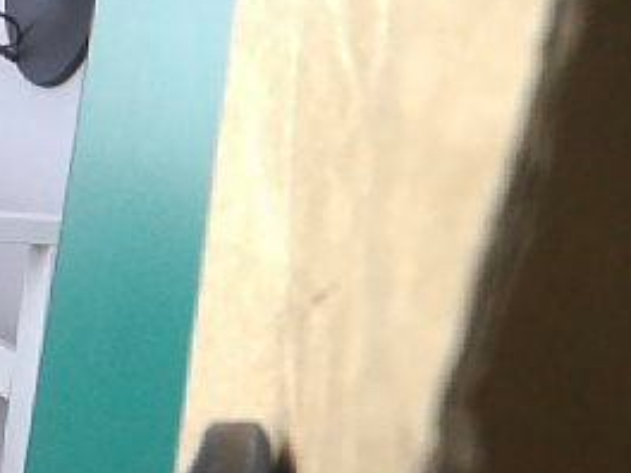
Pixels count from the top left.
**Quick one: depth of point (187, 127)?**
~49.6 cm

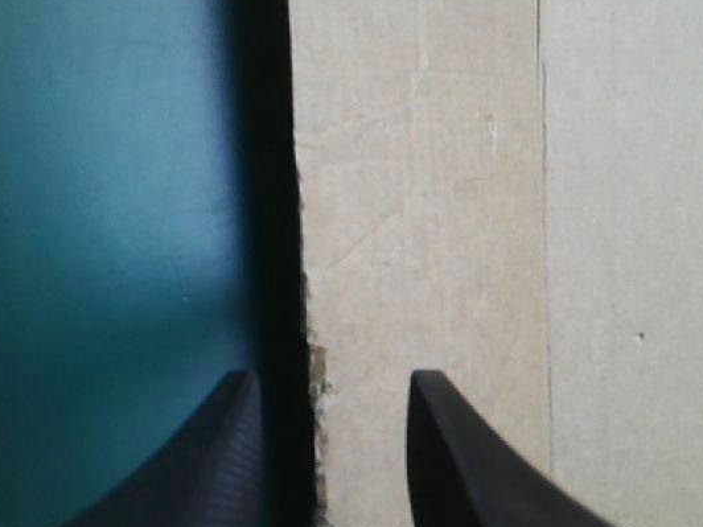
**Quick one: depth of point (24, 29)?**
~14.6 cm

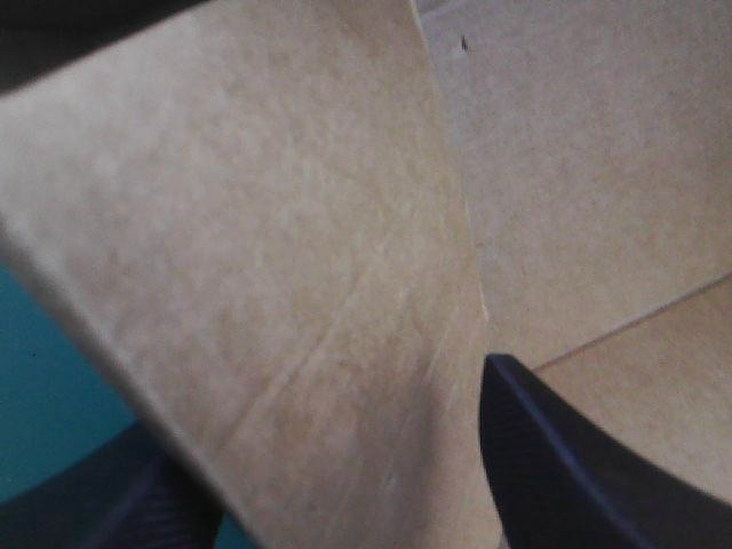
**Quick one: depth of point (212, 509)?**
~9.8 cm

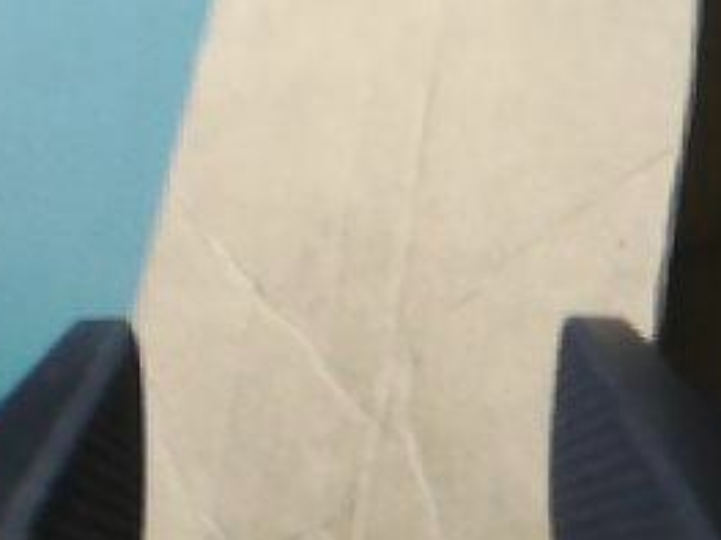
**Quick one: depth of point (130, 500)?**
~11.5 cm

